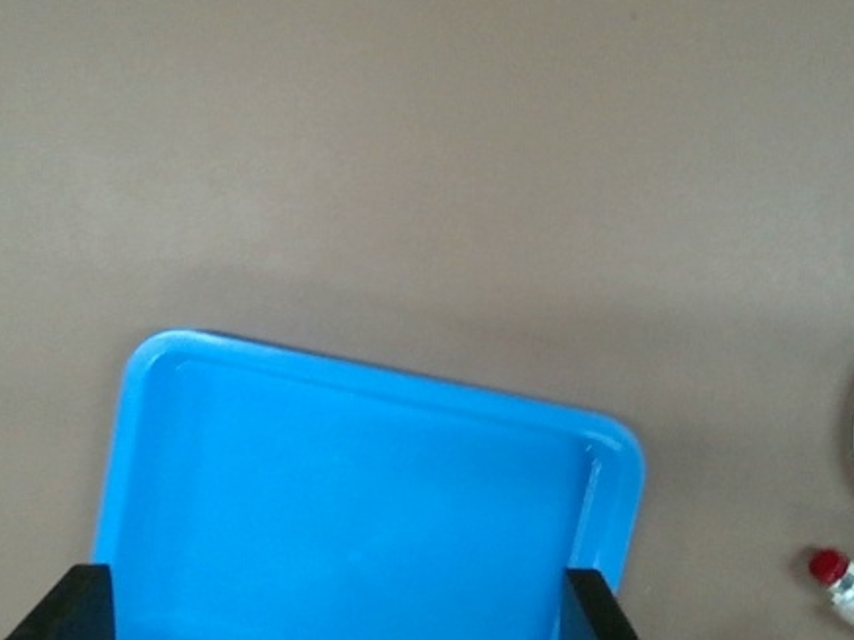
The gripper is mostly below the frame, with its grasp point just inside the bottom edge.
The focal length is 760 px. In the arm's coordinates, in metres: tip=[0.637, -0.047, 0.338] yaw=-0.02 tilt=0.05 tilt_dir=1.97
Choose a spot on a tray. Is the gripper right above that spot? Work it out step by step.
Tray: pixel (361, 531)
Where the gripper would land: (380, 396)
Offset right in the picture ~ -0.014 m
Offset up in the picture ~ -0.091 m
Picture right, in the arm's axes = (cos(yaw), sin(yaw)) = (cos(-0.02), sin(-0.02)) = (1.000, -0.020)
Picture up, in the arm's axes = (-sin(yaw), cos(yaw)) = (0.020, 1.000)
Move = offset right * picture right + offset up * picture up = -0.014 * (1.000, -0.020) + (-0.091) * (0.020, 1.000) = (-0.016, -0.091) m
New position = tip + move = (0.637, -0.047) + (-0.016, -0.091) = (0.621, -0.138) m
Distance to move = sqrt((-0.016)**2 + (-0.091)**2) = 0.092 m
Lined up (within 0.02 m)? 0.092 >= 0.02, so no
